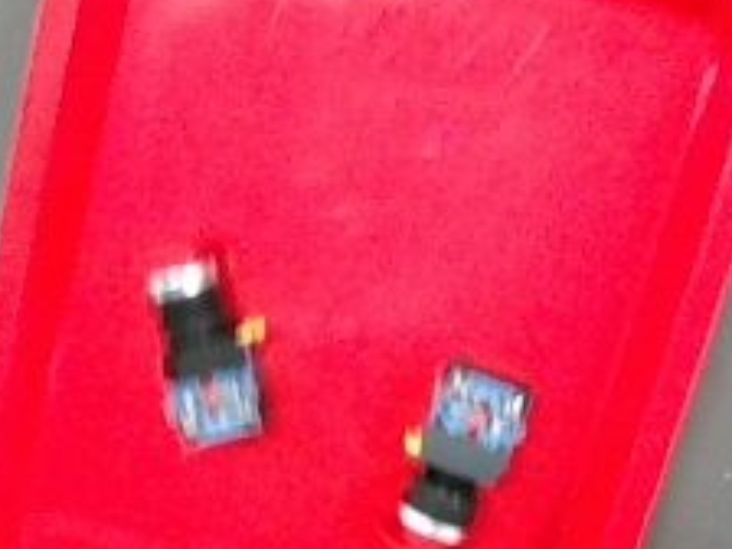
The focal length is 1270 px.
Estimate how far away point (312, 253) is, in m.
0.493
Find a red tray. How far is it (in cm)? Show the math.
Location: (410, 129)
Edge pixels: (6, 200), (691, 394)
Size in the image = sqrt((691 - 6)^2 + (394 - 200)^2) = 712 px
Actual size: about 26.3 cm
Distance from the camera = focal length * actual size / size in the image = 1270 * 26.3 / 712 = 46.9 cm
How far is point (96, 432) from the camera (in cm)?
51.7
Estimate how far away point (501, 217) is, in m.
0.483
